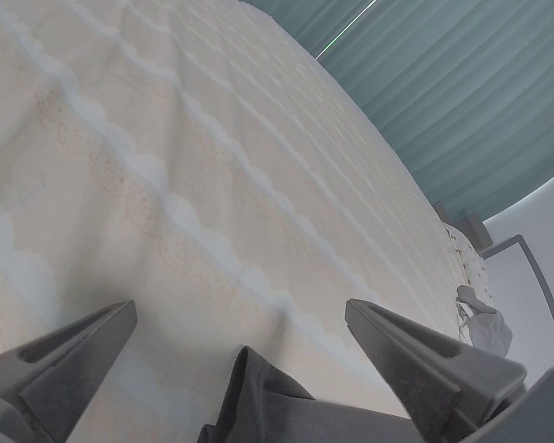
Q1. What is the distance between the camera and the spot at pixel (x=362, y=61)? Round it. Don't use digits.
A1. One hundred eight centimetres

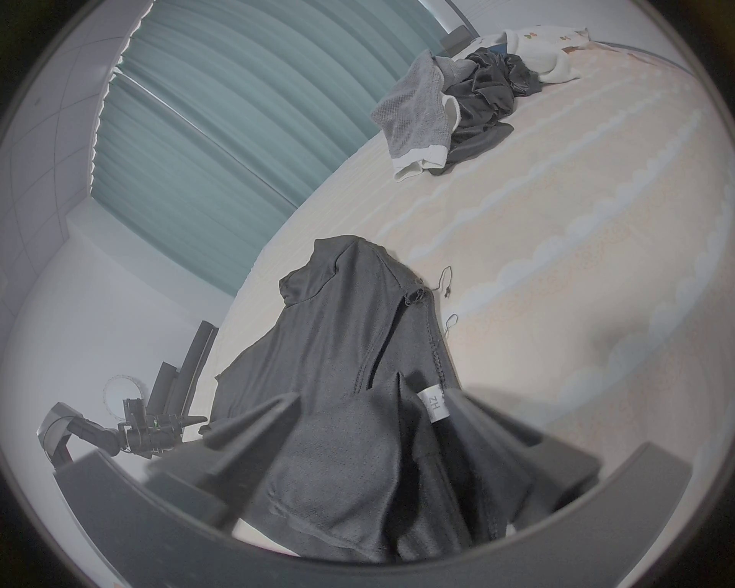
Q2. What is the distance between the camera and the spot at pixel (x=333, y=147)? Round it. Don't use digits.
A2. One hundred fourteen centimetres

